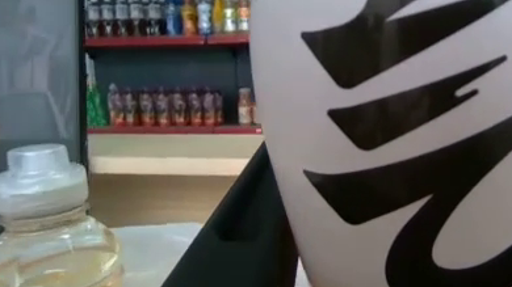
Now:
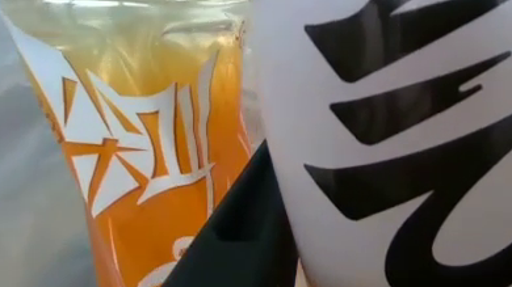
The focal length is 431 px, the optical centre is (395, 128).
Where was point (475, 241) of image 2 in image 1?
moved
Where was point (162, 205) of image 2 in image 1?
out of view
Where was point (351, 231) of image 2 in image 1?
moved
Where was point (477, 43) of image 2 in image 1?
moved
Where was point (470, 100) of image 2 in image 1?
moved
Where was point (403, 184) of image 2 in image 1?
on the gripper
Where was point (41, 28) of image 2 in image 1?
out of view
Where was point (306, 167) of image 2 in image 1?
on the gripper
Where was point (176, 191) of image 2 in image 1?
out of view
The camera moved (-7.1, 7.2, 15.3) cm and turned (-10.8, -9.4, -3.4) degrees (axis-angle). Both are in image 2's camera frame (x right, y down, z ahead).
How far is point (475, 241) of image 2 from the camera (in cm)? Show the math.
Same point in image 1: it moved, so can't triangulate
Depth: about 7.1 cm
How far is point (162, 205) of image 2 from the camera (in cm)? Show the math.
Same point in image 1: out of view, so can't triangulate
Depth: about 12.6 cm
